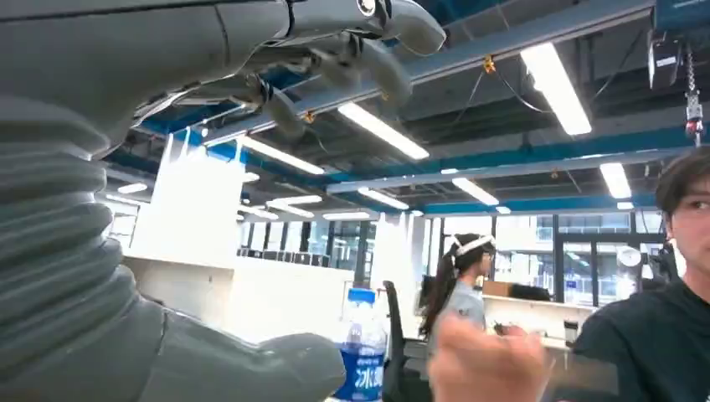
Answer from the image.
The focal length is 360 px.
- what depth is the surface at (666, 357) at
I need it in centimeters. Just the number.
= 59.1
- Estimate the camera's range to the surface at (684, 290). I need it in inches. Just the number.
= 25.3
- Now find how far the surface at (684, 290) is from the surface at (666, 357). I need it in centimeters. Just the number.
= 13.5
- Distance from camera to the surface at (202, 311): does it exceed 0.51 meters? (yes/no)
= yes
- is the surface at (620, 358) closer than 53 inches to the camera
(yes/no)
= yes
